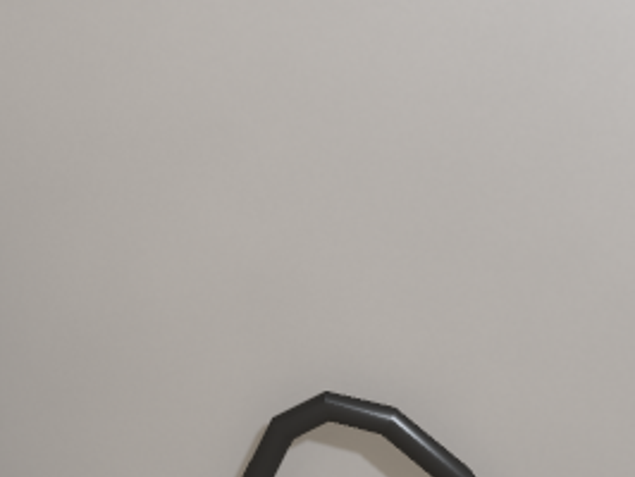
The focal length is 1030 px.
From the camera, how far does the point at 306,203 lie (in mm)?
138

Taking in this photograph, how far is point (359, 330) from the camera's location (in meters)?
0.140

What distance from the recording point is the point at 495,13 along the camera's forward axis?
0.131 metres

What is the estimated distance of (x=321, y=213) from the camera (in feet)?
0.452

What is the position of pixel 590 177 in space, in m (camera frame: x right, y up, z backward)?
(0.034, 0.008, -0.133)

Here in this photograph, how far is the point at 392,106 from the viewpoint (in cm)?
13.4

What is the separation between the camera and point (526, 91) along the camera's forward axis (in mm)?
132

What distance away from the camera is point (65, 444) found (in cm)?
14.9

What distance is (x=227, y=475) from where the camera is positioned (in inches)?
5.77

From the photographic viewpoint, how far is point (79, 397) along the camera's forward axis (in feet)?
0.482
